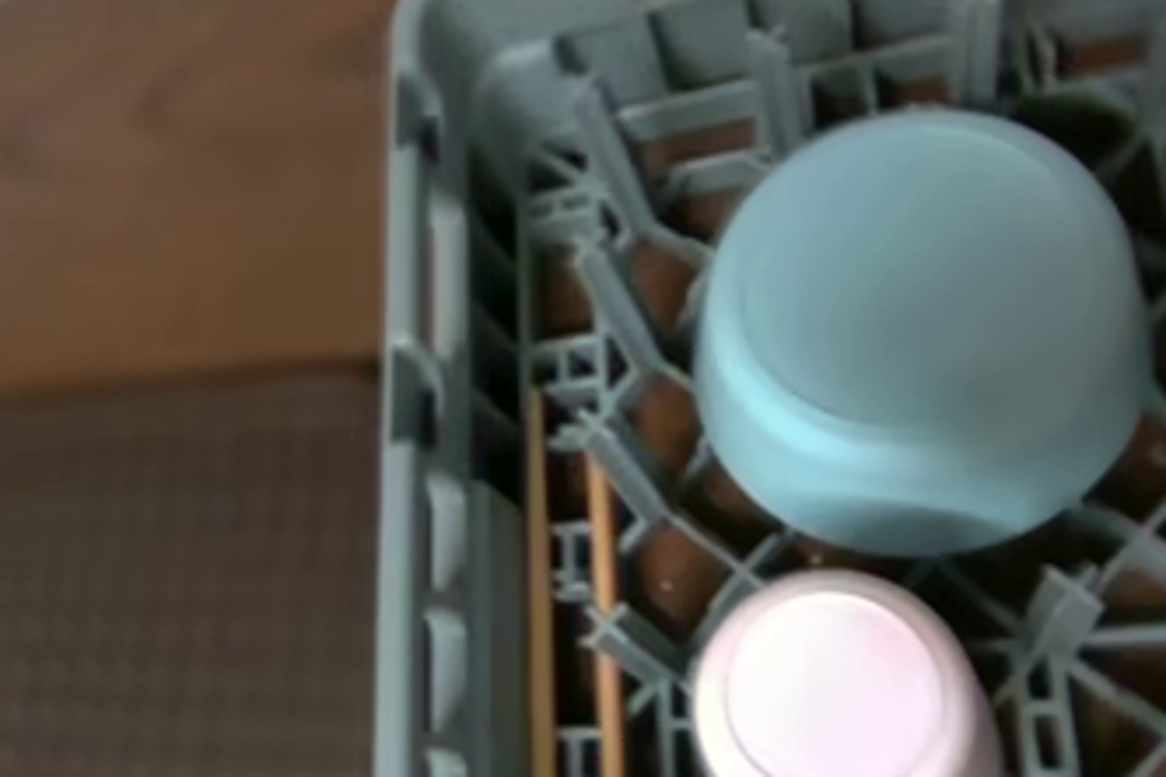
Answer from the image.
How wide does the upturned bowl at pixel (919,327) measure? 104 mm
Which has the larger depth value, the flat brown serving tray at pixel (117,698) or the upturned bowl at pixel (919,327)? The flat brown serving tray
